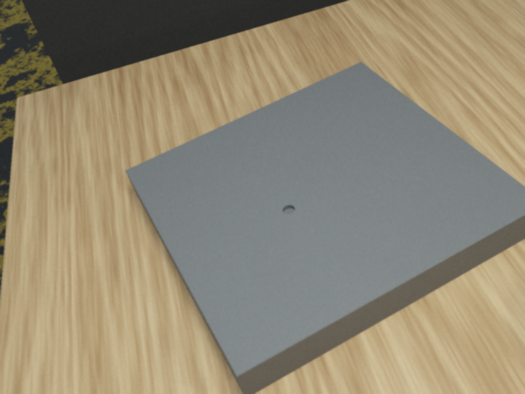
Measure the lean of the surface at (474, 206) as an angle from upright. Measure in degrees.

90

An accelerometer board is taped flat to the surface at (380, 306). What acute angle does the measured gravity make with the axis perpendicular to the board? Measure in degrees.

90

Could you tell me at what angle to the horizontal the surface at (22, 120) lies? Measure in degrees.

0

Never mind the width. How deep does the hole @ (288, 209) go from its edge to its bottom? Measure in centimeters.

0.3

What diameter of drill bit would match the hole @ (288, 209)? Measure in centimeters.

0.8

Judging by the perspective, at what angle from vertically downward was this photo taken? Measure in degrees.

45

